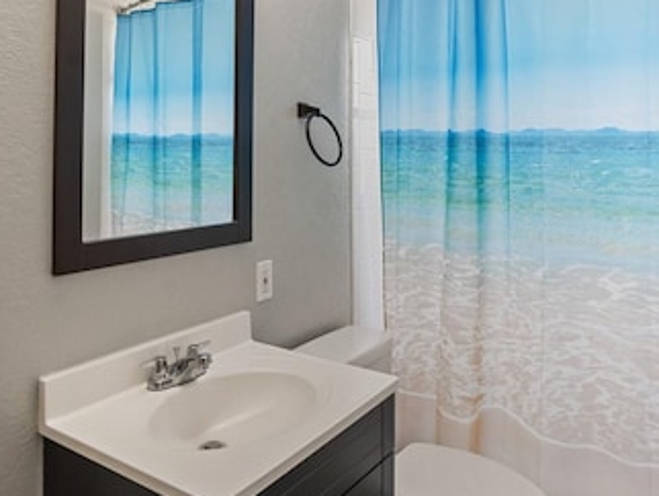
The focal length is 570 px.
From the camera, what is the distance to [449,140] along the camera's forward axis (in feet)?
6.08

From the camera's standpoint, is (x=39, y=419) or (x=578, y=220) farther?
(x=578, y=220)

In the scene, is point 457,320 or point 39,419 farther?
point 457,320

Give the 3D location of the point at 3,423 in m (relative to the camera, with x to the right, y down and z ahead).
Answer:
(-0.62, 0.33, 1.13)

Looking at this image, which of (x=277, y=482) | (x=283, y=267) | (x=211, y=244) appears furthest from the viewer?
(x=283, y=267)

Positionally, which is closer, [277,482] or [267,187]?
[277,482]

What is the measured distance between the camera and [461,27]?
1.79m

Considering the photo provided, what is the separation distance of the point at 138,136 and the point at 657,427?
1573mm

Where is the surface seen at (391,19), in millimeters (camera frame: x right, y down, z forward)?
(221, -810, 1941)

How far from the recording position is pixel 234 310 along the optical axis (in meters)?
1.59

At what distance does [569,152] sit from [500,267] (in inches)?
16.2

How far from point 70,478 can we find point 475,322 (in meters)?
1.23

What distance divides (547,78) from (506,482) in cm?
117

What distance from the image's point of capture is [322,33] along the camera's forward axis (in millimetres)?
1808

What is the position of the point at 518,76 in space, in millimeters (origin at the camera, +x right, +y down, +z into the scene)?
(580, -529, 1699)

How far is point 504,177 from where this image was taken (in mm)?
1772

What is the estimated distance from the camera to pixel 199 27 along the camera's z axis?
141 cm

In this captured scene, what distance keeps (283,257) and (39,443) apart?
0.79 m

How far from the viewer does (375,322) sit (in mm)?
2068

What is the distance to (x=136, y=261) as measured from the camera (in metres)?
1.32

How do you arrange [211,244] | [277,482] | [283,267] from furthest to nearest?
1. [283,267]
2. [211,244]
3. [277,482]

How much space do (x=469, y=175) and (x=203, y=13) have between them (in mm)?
950

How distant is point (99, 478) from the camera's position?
1.13 metres
